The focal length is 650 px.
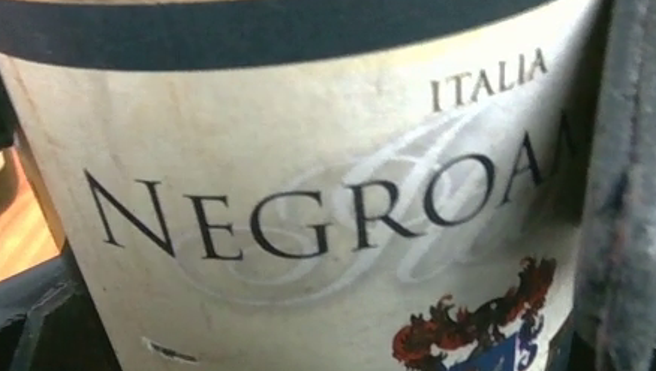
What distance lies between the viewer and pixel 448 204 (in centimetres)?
6.1

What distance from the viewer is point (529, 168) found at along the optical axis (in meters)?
0.063

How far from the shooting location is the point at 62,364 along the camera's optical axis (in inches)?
3.11

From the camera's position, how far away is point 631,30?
0.056m

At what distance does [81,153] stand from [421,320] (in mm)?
38

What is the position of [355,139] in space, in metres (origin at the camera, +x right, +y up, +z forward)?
(0.002, 0.004, 0.055)

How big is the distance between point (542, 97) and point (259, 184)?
2.7cm

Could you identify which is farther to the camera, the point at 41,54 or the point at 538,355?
the point at 538,355

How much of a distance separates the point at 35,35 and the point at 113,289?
3.0 cm

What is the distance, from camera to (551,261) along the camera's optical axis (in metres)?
0.074

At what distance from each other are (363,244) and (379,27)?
0.068 feet

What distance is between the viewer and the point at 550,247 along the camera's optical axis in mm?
72

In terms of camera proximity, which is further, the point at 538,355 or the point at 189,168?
the point at 538,355

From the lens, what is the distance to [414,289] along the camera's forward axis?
0.066 metres

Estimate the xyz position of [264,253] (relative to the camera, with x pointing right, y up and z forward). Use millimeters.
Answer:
(-6, -6, 62)

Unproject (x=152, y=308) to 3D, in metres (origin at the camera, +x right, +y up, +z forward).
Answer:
(-0.019, -0.013, 0.071)

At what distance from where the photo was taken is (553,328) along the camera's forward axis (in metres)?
0.081

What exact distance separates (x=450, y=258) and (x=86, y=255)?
0.128 feet

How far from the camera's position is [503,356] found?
0.254ft
